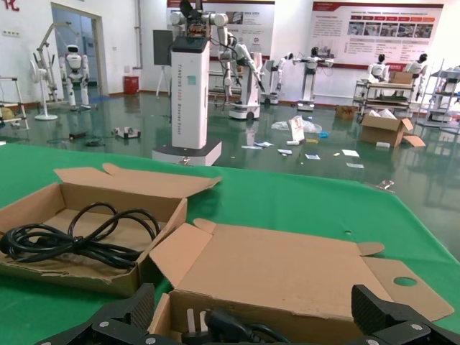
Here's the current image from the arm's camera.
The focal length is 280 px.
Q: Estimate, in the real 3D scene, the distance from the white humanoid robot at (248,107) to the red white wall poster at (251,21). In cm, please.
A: 229.1
